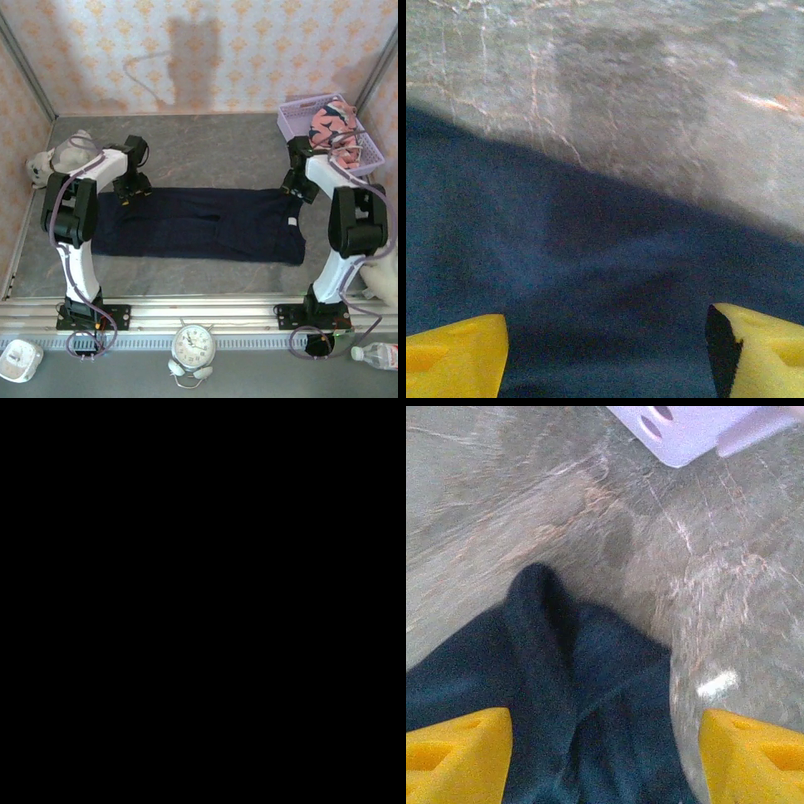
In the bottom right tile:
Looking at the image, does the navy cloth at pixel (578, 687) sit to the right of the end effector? no
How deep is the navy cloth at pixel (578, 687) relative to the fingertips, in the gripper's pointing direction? approximately 32 millimetres
